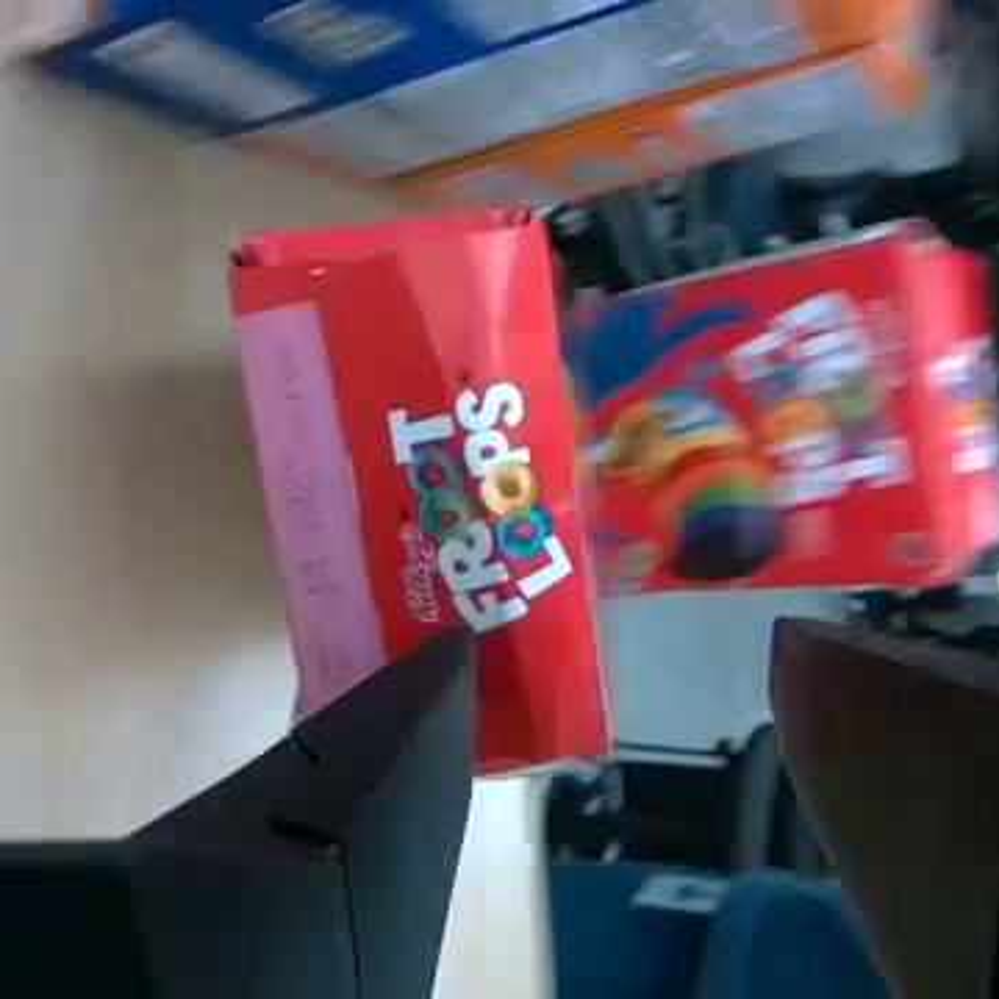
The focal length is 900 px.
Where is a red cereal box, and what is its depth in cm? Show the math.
Position in the image: (786, 378)
Endpoints: (766, 259), (814, 583)
Apparent size = √((814 - 766)² + (583 - 259)²) = 328 px
Actual size ≈ 7.1 cm
Distance from the camera = focal length × actual size / apparent size = 900 × 7.1 / 328 = 19.5 cm
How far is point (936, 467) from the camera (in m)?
0.182
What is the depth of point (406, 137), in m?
0.186
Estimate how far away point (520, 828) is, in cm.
27.4
